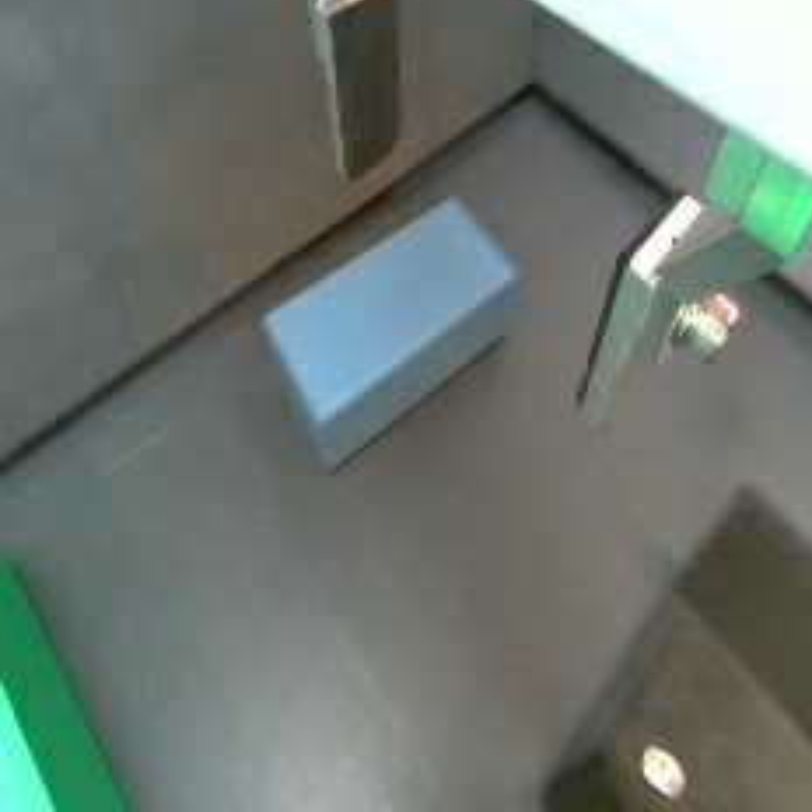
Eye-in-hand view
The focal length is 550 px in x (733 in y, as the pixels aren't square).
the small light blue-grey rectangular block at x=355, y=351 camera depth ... 0.22 metres
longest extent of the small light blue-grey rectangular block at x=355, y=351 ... 0.10 metres
